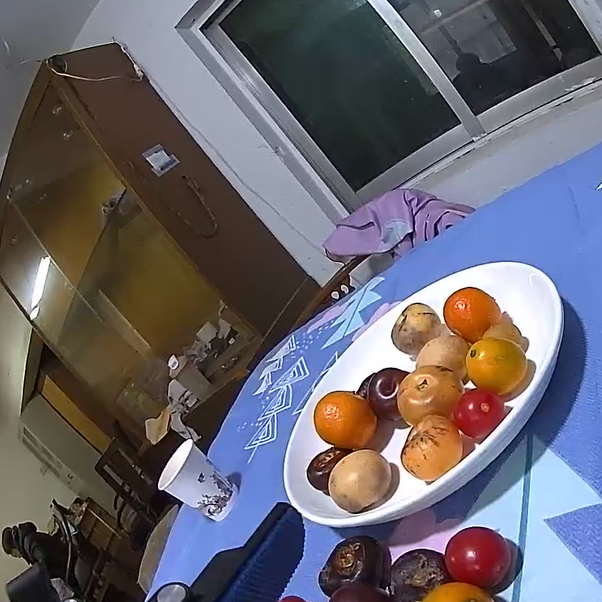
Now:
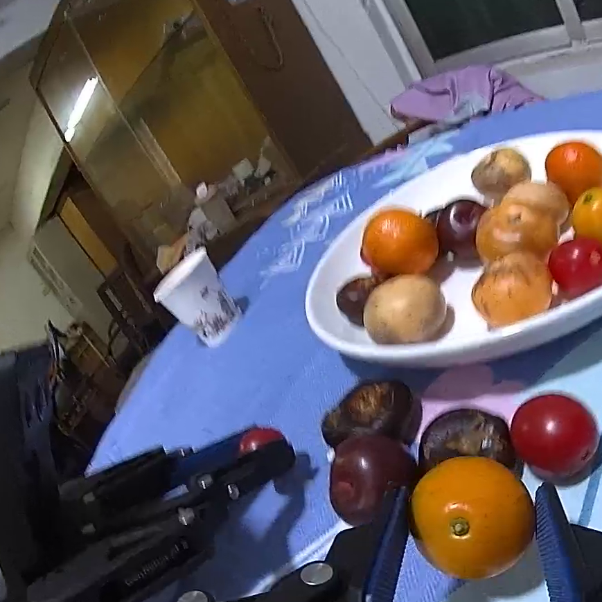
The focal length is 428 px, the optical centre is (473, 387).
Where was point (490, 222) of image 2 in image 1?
[405, 392]
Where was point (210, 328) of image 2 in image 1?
[214, 506]
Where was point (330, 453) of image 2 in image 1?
[327, 600]
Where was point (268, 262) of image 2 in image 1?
[249, 437]
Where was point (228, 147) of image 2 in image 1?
[188, 312]
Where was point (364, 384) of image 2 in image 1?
[342, 545]
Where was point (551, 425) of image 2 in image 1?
[470, 553]
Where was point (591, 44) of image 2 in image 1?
[491, 134]
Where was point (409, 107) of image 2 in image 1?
[342, 246]
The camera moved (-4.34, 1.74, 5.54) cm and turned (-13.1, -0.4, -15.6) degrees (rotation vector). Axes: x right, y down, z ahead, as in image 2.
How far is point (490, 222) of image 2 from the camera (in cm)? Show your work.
Match in image 1: (405, 392)
Lens distortion: too large to triangulate
Estimated depth ~ 21.6 cm
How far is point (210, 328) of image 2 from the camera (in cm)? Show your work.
Match in image 1: (214, 506)
Lens distortion: too large to triangulate
Estimated depth ~ 37.0 cm
